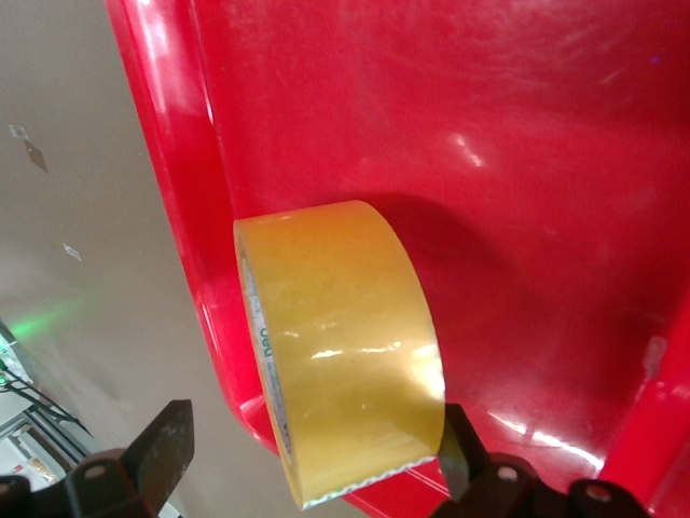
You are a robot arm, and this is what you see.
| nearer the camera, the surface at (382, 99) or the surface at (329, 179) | the surface at (382, 99) |
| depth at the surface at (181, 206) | 0.23 m |
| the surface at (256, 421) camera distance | 0.32 m |
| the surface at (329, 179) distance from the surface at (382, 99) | 0.05 m |
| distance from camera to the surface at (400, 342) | 0.13 m |
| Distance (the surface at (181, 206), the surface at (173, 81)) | 0.06 m |
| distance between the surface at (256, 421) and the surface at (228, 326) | 0.09 m |
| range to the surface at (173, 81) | 0.20 m |
